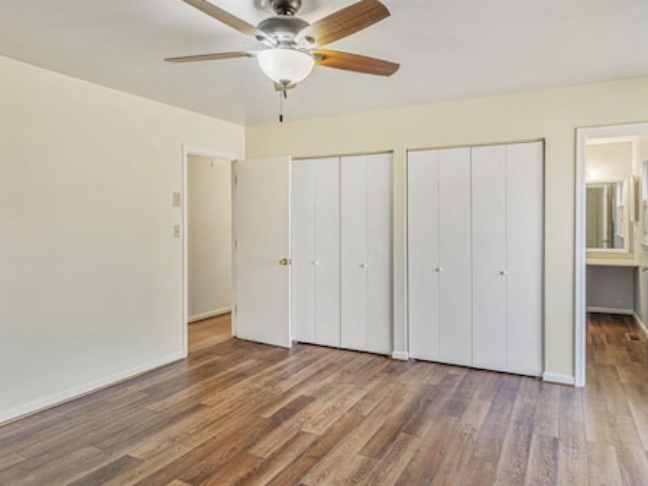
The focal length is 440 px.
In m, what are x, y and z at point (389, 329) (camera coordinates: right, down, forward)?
(0.64, 0.83, 4.24)

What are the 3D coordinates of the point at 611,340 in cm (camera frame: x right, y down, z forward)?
(305, 103, 456)

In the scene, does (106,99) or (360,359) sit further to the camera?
(360,359)

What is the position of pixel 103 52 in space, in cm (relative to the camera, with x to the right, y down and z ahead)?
(-137, -119, 280)

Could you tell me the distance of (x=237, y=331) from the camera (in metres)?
4.96

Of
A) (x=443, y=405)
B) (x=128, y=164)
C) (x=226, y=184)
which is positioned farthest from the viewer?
(x=226, y=184)

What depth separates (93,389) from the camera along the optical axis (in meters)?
3.52

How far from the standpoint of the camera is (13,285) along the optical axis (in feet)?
9.96

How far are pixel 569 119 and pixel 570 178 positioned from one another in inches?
18.3

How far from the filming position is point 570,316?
342 centimetres

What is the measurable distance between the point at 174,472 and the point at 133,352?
1.71 m

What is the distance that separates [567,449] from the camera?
8.15ft

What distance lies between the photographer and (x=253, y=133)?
16.2ft

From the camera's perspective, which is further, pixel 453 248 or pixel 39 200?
pixel 453 248

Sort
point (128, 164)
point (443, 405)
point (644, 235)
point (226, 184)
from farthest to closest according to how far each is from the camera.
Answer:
point (226, 184) → point (644, 235) → point (128, 164) → point (443, 405)

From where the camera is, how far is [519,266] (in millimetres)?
3596

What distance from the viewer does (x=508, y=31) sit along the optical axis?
239 centimetres

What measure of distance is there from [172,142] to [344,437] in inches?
117

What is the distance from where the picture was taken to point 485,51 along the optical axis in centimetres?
268

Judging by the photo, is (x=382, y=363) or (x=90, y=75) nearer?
(x=90, y=75)

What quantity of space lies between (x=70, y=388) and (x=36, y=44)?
2.38 metres

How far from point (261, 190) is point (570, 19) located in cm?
319

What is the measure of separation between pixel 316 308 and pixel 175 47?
2850 millimetres
